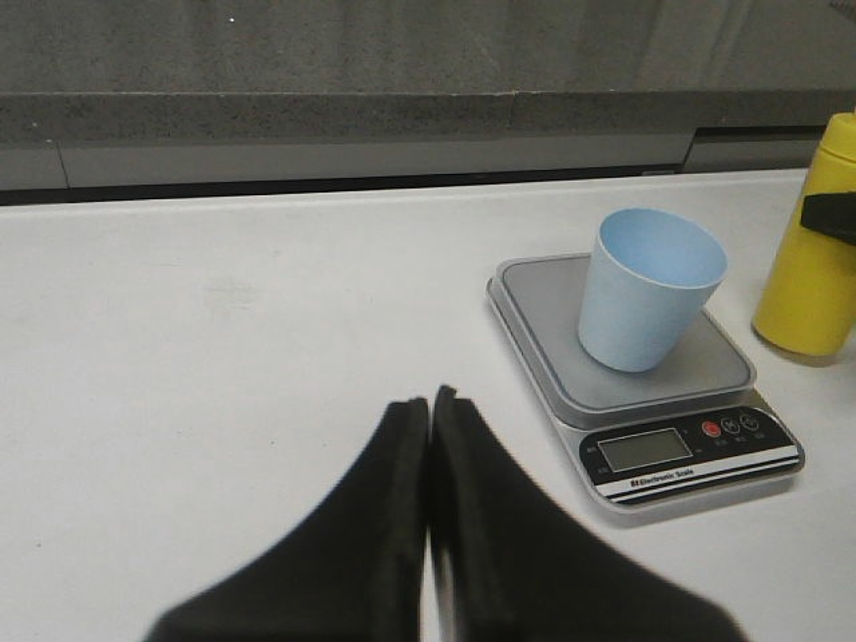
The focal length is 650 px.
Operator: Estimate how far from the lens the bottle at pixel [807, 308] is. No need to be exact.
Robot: 47 cm or so.
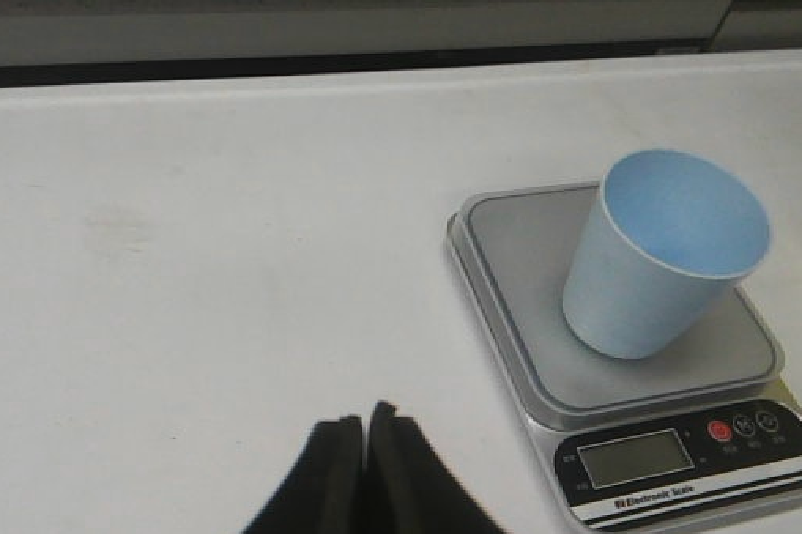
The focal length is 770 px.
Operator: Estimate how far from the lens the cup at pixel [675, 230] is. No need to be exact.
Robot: 38 cm or so.
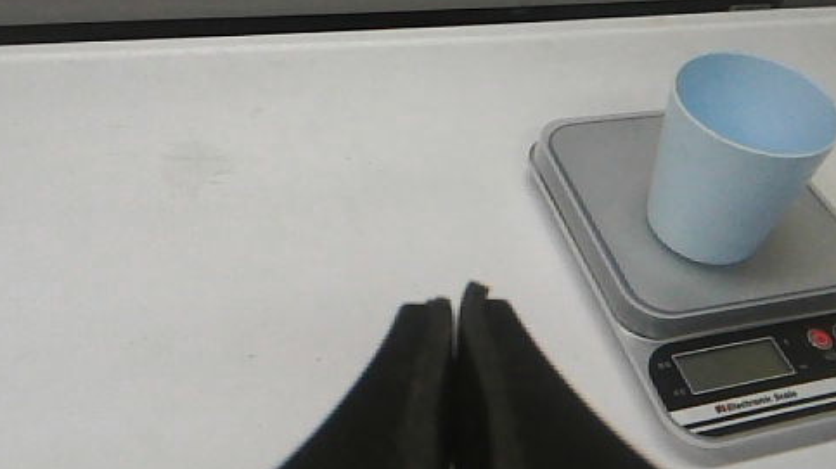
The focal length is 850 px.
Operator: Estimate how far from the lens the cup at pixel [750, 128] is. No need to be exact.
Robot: 42 cm or so.
